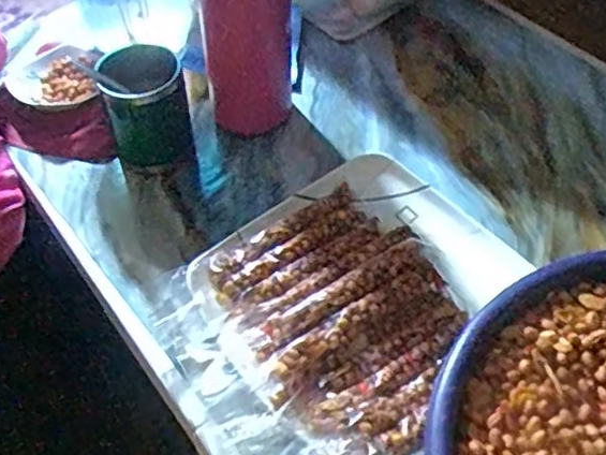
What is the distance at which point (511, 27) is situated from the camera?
2.595ft

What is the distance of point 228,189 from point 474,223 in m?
0.249

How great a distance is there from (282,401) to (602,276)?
10.13 inches

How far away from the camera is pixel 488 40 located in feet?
2.574

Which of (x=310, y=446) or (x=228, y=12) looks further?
(x=228, y=12)

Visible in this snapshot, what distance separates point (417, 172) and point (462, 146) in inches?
2.50

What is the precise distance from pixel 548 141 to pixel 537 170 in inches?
1.58

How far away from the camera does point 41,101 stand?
2.402 ft

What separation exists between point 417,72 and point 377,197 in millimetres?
202

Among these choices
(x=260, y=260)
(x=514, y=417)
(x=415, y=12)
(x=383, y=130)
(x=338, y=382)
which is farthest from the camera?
(x=415, y=12)

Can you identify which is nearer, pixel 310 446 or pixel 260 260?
pixel 310 446

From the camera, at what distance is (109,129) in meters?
0.702

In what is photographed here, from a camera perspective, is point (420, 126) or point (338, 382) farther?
point (420, 126)

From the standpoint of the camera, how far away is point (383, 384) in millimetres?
526

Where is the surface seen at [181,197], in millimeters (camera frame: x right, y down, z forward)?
(-123, -30, 667)

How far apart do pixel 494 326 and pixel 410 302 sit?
9.8cm

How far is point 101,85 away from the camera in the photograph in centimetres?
62.7

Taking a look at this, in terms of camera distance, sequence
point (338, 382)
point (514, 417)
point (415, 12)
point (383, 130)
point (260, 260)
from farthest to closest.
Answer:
point (415, 12) > point (383, 130) > point (260, 260) > point (338, 382) > point (514, 417)

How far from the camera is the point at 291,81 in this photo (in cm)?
73.3

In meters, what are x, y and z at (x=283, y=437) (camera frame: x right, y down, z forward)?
(-0.014, 0.153, 0.484)

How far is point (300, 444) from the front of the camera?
48.2cm

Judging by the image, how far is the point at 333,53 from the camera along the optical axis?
2.639ft

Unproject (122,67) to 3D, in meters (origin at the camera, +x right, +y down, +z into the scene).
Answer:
(-0.178, -0.158, 0.649)
